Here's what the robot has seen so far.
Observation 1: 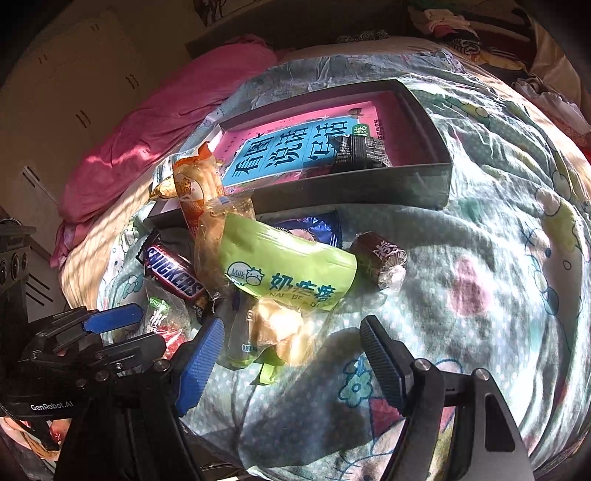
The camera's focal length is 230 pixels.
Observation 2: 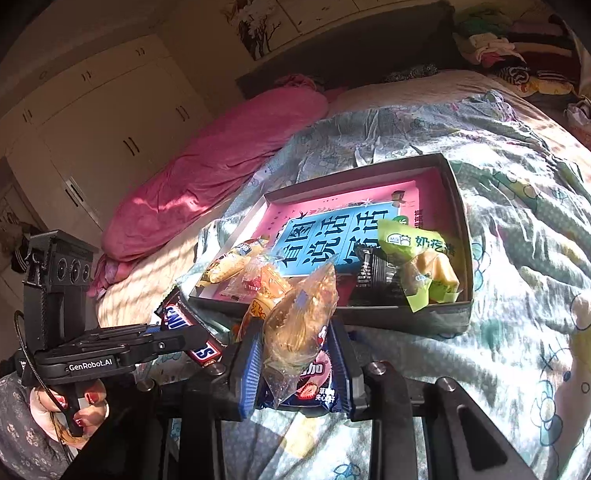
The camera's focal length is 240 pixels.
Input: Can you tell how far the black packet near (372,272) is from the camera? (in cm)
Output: 17.4
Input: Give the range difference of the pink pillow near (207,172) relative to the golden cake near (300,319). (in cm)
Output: 61.2
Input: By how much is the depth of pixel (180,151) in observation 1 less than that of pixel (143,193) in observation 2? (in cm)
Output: 27.9
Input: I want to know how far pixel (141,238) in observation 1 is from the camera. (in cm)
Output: 24.0
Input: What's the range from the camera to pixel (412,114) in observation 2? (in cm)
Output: 45.6
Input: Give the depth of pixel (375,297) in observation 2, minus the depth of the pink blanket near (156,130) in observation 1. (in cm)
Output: -35.1
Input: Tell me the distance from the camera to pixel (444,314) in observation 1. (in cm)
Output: 10.1
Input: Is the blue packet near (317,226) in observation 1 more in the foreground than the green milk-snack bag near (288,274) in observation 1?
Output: Nope
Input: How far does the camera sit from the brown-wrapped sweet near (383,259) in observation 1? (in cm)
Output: 11.9
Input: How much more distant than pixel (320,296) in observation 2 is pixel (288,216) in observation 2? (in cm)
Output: 27.3
